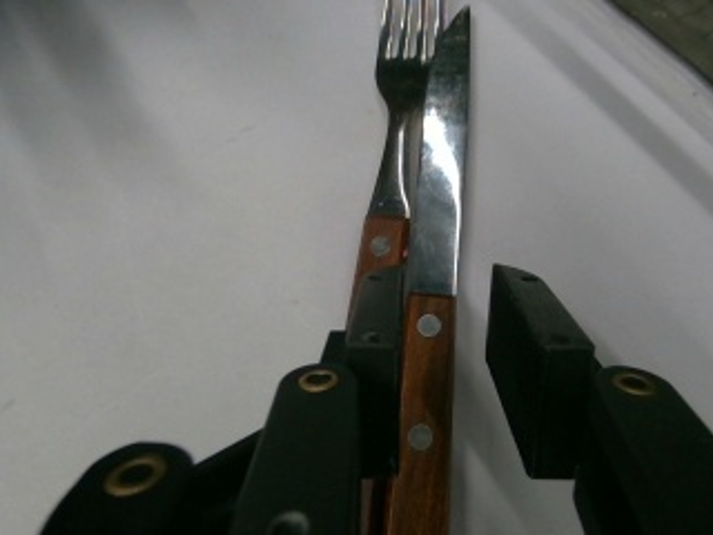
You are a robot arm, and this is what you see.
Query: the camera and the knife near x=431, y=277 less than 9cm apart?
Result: no
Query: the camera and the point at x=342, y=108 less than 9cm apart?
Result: no
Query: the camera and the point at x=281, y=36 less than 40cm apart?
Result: yes
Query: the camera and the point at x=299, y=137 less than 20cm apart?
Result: yes
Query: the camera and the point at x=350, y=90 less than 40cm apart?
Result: yes
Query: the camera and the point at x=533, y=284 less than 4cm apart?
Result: no
